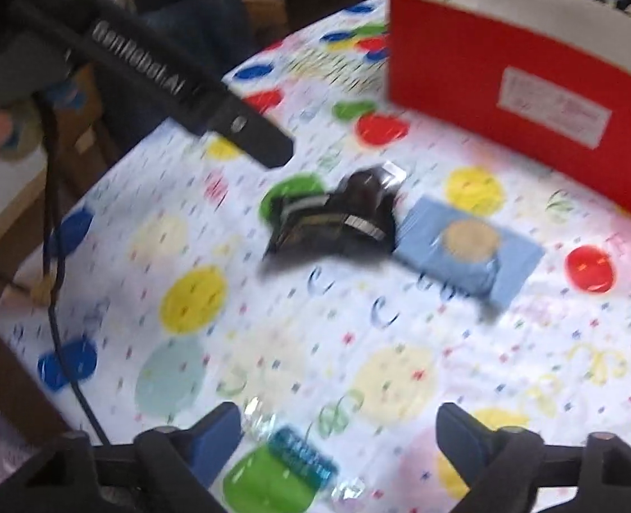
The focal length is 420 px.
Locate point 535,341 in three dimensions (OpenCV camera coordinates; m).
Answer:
(0.121, 0.044, 0.204)

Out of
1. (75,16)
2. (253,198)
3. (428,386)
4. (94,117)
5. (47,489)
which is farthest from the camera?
(94,117)

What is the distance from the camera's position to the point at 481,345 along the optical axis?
0.677 ft

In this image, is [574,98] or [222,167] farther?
[222,167]

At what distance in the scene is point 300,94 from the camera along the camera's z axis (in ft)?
1.251

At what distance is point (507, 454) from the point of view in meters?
0.075

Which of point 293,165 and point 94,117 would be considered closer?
point 293,165

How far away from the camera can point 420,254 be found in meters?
0.237

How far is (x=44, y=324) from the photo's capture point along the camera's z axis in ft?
0.792

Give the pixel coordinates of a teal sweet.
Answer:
[302, 461]

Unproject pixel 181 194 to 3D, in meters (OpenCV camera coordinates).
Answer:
(-0.101, -0.049, 0.306)

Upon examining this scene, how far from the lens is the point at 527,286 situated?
22.7cm

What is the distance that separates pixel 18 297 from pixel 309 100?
29.8 centimetres

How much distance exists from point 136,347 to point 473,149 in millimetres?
279

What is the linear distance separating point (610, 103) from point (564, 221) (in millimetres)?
92

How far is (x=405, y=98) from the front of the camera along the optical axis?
0.342 metres

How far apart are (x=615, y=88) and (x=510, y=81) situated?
79mm

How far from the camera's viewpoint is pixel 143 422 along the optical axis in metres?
0.196
